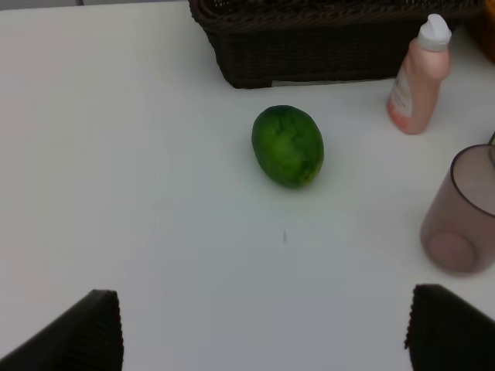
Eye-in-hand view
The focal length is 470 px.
**Which is further off, the cup at (464, 217) or the dark basket at (325, 54)?**
The dark basket

**Grasp planning: width of the green fruit at (288, 146)? [cm]**
6.4cm

**If you measured the pink bottle at (418, 86) with a tape, what would you get along its longest side? [cm]**
11.7cm

**I'd like to know the width of the pink bottle at (418, 86). [cm]**
4.1cm

